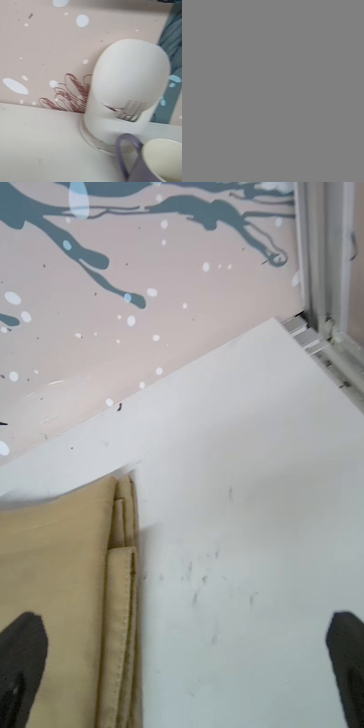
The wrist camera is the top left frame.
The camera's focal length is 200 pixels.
The point at (150,171) and the fork at (130,111) are 74 mm apart.
The distance of the point at (61,118) from the point at (84,47) is about 158 mm.
The depth at the point at (150,171) is 291 mm.
Of the point at (62,108) and the fork at (130,111), the lower depth value goes to the fork at (130,111).
Relative to the camera, the point at (72,72) sits at a depth of 466 mm.
The distance from the camera to the point at (147,39) is 463 mm.
The distance from the camera to the point at (84,47) comes out to 444 mm.
